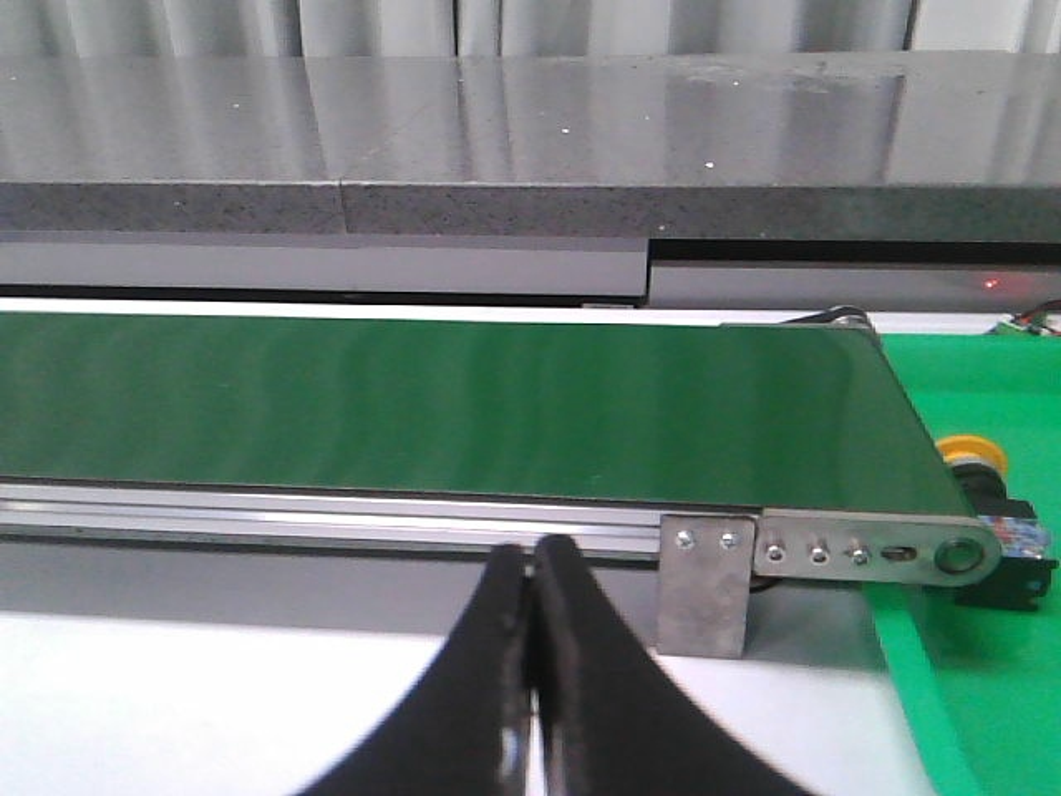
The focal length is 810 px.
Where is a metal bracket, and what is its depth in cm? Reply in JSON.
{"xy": [707, 581], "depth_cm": 29.9}
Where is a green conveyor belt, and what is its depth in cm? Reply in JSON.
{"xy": [448, 408], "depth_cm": 35.6}
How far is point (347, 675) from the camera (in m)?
0.321
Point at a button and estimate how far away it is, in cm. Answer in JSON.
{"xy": [982, 470], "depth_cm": 36.4}
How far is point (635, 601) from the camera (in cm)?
33.0
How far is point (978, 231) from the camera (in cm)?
53.2
